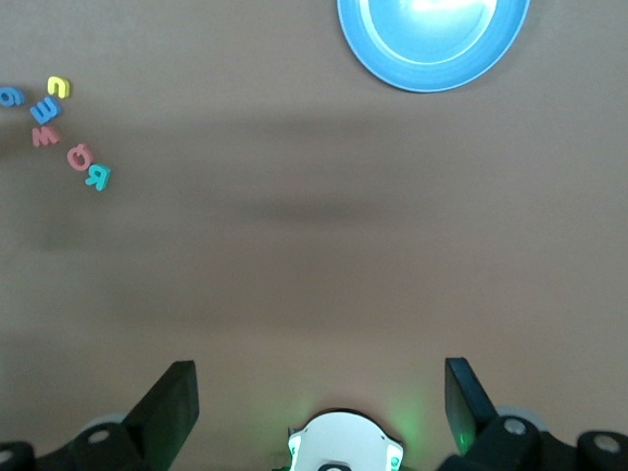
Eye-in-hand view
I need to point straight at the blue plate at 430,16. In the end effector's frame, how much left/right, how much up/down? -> right: 10.2 cm / up: 23.7 cm
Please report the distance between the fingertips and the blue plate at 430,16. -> 41.2 cm
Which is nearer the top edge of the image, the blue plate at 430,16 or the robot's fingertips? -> the blue plate at 430,16
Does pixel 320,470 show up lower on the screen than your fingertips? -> yes
